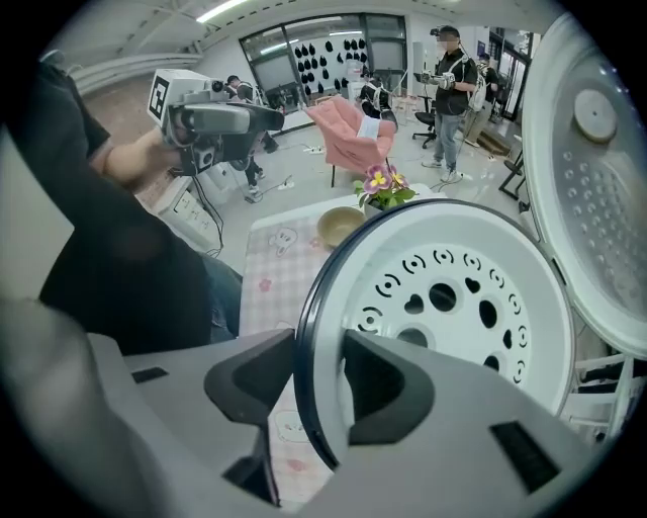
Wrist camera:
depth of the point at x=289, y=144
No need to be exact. Approximately 281 cm.
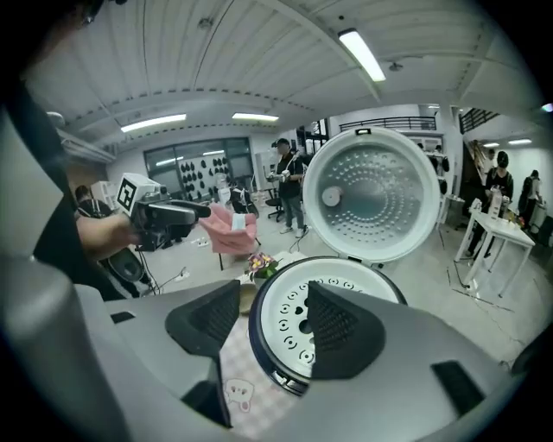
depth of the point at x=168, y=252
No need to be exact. Approximately 244 cm.
